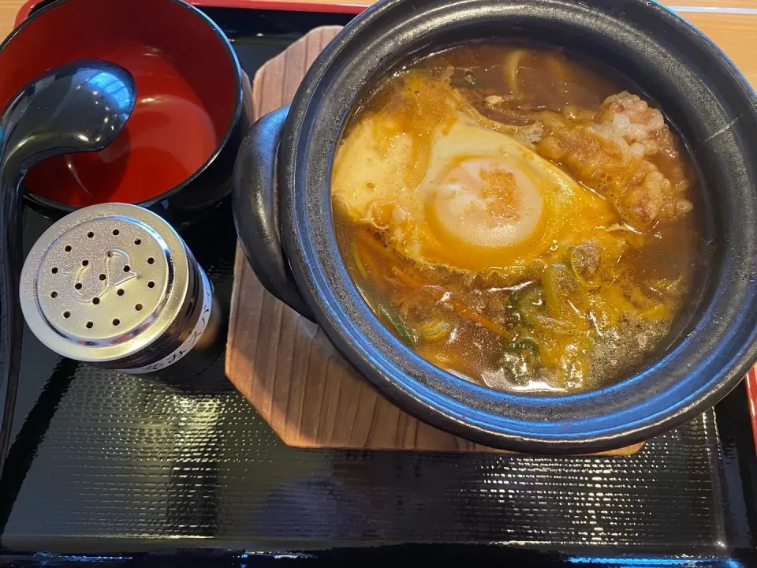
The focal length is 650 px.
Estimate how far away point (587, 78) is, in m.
0.255
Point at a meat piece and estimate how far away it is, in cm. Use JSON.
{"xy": [620, 156], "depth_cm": 24.8}
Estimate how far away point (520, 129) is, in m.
0.259
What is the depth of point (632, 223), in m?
0.247
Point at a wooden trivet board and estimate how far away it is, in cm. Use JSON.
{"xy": [301, 348], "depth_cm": 27.0}
